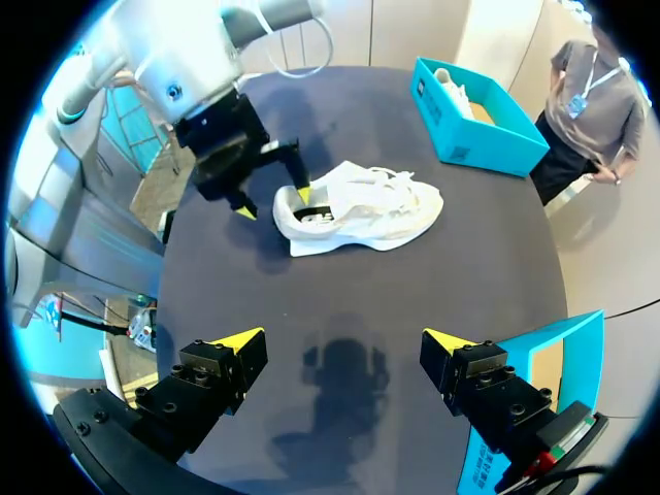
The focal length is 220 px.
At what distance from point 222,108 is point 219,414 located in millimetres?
228

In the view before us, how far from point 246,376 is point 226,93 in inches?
8.87

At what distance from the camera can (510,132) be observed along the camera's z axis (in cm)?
31.2

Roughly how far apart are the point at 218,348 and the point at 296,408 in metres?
0.299

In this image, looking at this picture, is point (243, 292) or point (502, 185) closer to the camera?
point (243, 292)

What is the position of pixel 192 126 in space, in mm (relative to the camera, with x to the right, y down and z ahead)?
(-151, -127, 149)

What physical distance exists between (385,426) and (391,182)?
1.297ft

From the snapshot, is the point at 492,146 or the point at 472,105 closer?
the point at 492,146

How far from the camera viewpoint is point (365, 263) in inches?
14.43

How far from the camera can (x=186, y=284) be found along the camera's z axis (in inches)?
13.97

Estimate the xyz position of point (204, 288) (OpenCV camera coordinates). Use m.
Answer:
(-0.268, 0.066, 0.352)

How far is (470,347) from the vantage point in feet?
0.251

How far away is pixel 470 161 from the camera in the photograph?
0.425 m

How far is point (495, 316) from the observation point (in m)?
0.328

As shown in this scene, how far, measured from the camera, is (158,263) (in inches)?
23.12

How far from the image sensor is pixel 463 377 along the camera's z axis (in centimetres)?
6.4

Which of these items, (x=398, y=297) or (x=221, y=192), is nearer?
(x=221, y=192)

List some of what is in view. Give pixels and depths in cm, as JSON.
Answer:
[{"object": "white shoe", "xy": [362, 212], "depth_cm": 28.6}]
